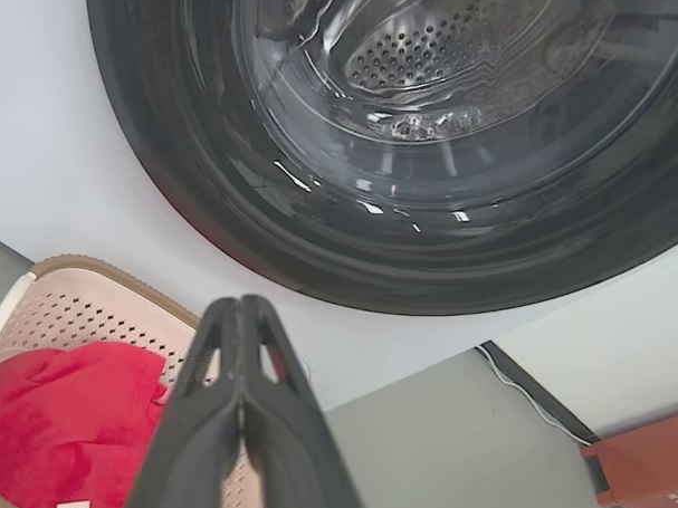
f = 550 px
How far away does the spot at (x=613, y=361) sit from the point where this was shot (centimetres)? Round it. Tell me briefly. The spot at (x=613, y=361) appears at a camera distance of 151 centimetres.
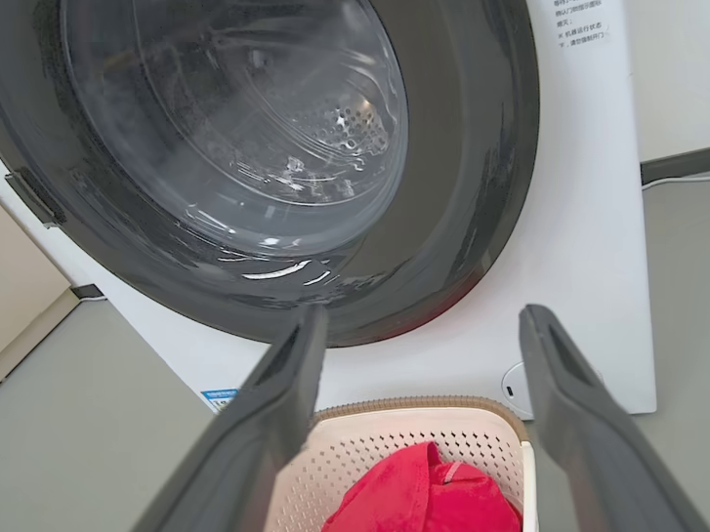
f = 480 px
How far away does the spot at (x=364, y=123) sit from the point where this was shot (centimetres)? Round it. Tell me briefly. The spot at (x=364, y=123) appears at a camera distance of 41 centimetres.
